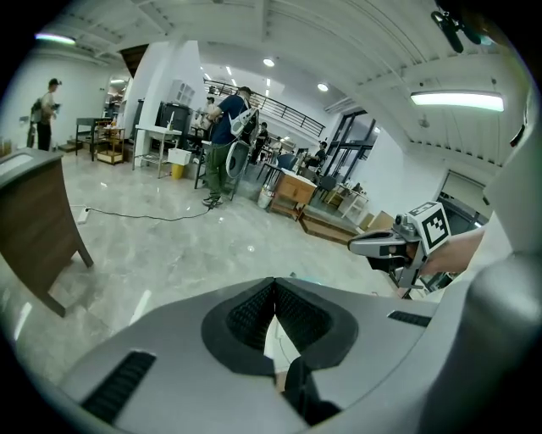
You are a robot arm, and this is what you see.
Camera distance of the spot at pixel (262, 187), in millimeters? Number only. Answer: 2203
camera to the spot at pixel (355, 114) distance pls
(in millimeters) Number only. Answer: 3869
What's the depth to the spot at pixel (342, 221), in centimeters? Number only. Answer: 278.7
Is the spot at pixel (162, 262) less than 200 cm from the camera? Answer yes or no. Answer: yes
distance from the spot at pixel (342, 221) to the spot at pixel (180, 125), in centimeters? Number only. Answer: 404.3
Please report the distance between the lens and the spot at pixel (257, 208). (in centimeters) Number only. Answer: 215.5
